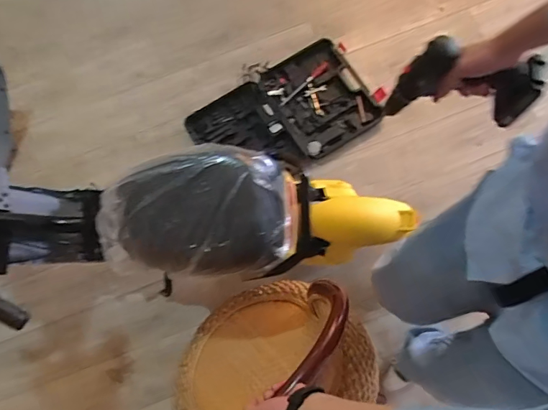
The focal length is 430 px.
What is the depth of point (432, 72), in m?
0.701
